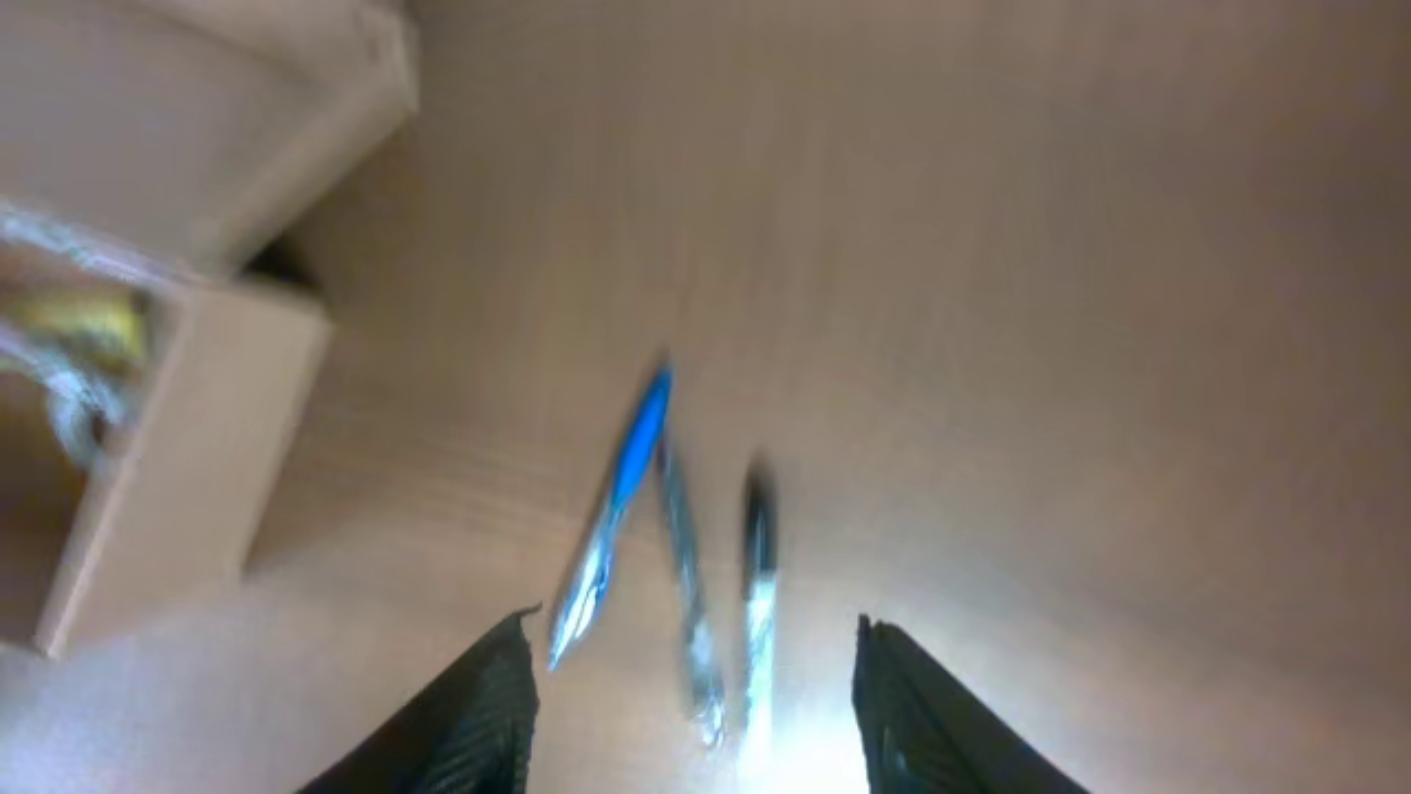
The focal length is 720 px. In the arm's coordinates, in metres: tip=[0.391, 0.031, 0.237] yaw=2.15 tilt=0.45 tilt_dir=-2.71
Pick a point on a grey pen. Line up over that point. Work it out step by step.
Grey pen: at (697, 647)
Where the gripper would land: (666, 479)
Error right in the picture ≈ 0.015 m
Error up in the picture ≈ -0.079 m
Picture right, in the arm's axes = (cos(yaw), sin(yaw)) = (cos(2.15), sin(2.15)) = (-0.547, 0.837)
Picture up, in the arm's axes = (-sin(yaw), cos(yaw)) = (-0.837, -0.547)
Move = error right * picture right + error up * picture up = 0.015 * (-0.547, 0.837) + (-0.079) * (-0.837, -0.547) = (0.058, 0.056) m
Goal = tip + move = (0.391, 0.031) + (0.058, 0.056) = (0.449, 0.087) m
Distance to move = sqrt(0.058^2 + 0.056^2) = 0.081 m
Lined up before moving (within 0.02 m)? 0.081 >= 0.02, so no
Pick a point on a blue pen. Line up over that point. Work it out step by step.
Blue pen: at (589, 574)
Where the gripper would land: (666, 479)
Error right in the picture ≈ -0.036 m
Error up in the picture ≈ -0.044 m
Picture right, in the arm's axes = (cos(yaw), sin(yaw)) = (cos(2.15), sin(2.15)) = (-0.547, 0.837)
Picture up, in the arm's axes = (-sin(yaw), cos(yaw)) = (-0.837, -0.547)
Move = error right * picture right + error up * picture up = -0.036 * (-0.547, 0.837) + (-0.044) * (-0.837, -0.547) = (0.057, -0.006) m
Goal = tip + move = (0.391, 0.031) + (0.057, -0.006) = (0.448, 0.025) m
Distance to move = sqrt(0.057^2 + (-0.006)^2) = 0.057 m
Lined up before moving (within 0.02 m)? 0.057 >= 0.02, so no
